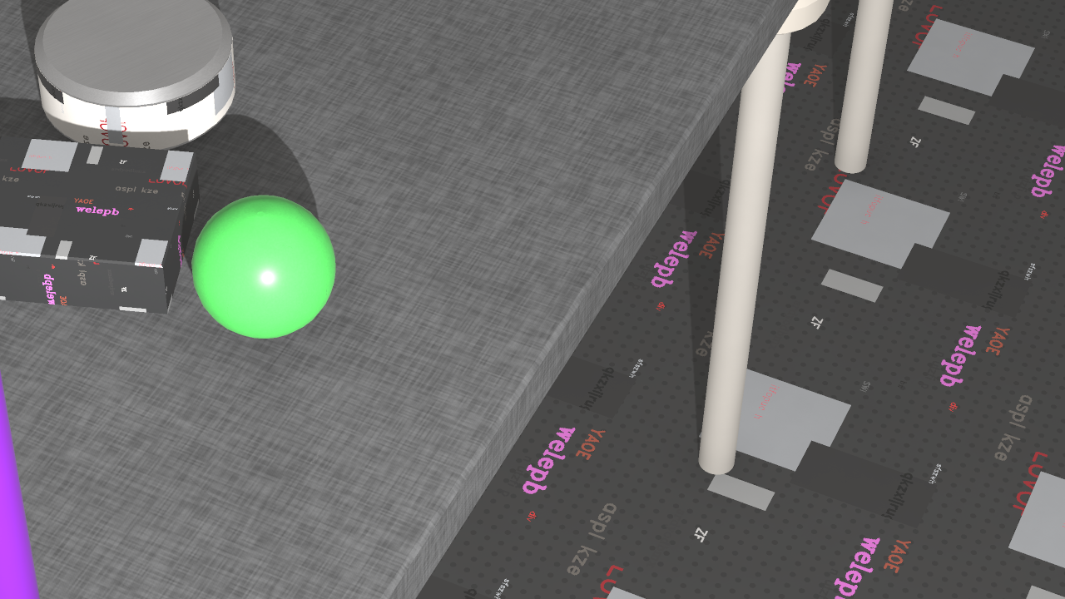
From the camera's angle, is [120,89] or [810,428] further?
[810,428]

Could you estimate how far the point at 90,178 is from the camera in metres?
1.020

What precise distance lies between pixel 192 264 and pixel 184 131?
10.8cm

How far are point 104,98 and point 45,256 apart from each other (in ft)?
0.302

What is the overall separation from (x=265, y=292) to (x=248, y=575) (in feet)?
0.375

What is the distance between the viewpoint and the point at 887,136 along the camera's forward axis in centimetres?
221.7

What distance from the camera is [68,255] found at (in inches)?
38.87

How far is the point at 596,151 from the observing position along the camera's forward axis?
108.3cm

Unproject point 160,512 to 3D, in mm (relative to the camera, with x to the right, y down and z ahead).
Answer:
(-139, 80, 931)

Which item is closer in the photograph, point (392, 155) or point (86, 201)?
point (86, 201)

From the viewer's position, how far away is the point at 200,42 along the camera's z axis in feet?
3.522

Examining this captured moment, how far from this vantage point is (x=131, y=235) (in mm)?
997

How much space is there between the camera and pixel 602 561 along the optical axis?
73.24 inches

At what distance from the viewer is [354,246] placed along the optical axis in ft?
3.400

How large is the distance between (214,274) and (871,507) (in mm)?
1033

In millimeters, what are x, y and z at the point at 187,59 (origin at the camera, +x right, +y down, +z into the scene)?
(-148, -103, 1065)
